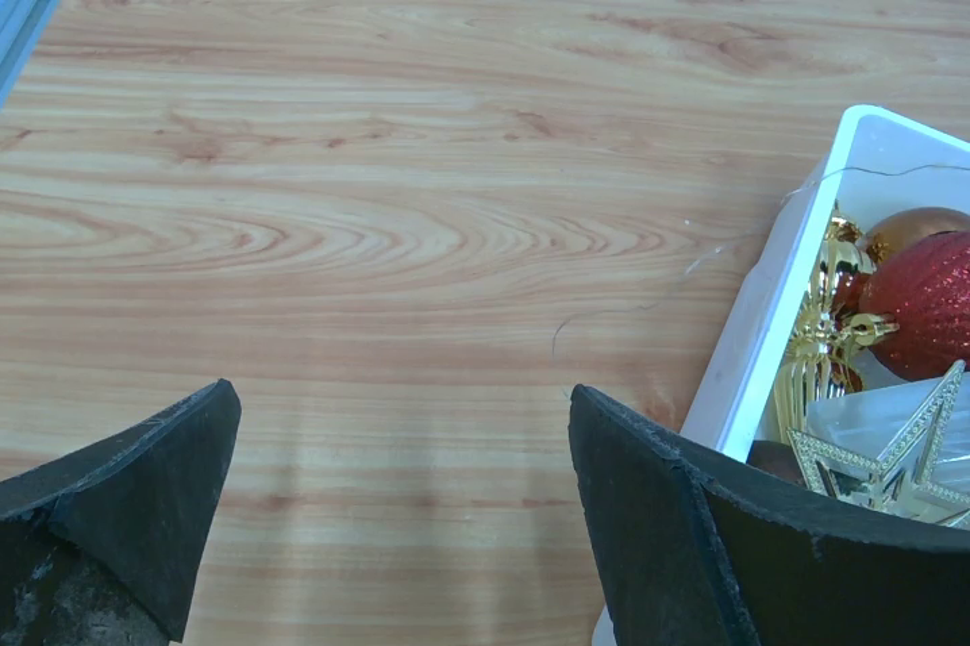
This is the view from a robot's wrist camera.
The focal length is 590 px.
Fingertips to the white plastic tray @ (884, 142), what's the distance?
10.2 in
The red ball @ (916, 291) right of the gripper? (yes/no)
yes
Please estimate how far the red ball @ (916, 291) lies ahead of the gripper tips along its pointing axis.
2.1 in
